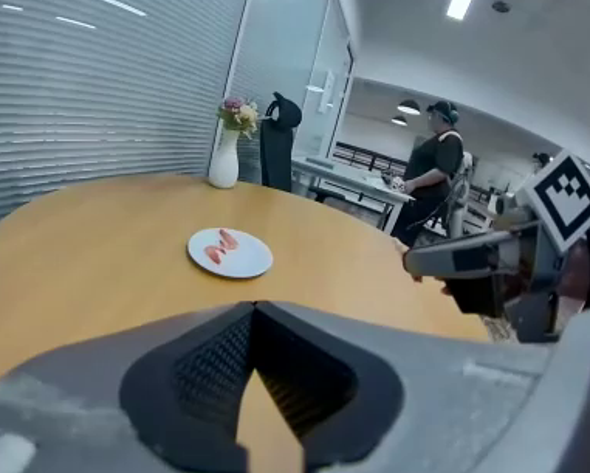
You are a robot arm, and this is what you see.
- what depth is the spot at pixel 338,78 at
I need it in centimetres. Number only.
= 239
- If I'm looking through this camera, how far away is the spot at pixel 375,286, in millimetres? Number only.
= 467
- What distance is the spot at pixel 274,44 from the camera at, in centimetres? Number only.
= 97
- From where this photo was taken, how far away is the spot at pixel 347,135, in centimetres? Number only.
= 388
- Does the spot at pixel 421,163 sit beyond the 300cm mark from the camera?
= no
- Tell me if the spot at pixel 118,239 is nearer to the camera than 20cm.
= no
